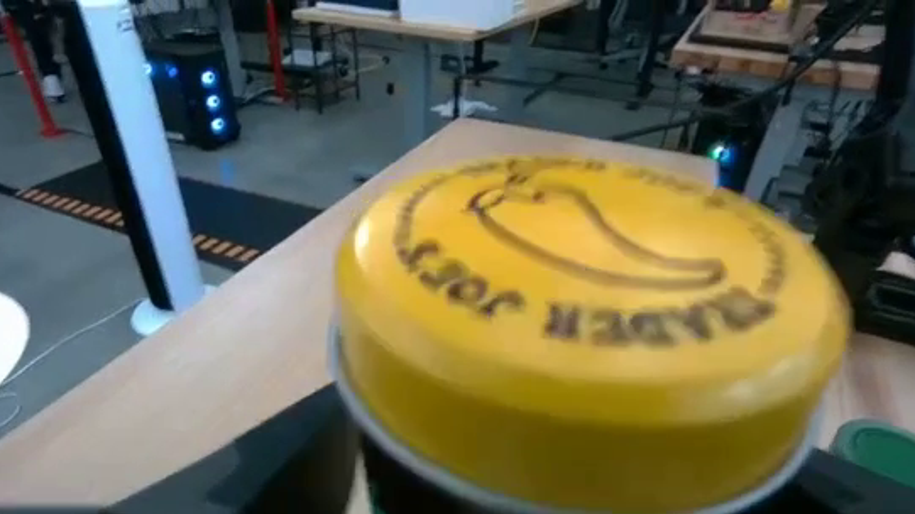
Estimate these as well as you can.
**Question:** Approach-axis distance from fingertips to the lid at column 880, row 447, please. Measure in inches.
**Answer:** 3.7 inches

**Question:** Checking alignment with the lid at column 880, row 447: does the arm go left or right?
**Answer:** right

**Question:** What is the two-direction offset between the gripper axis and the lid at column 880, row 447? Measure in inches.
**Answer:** right 6.5 inches, then down 2.9 inches

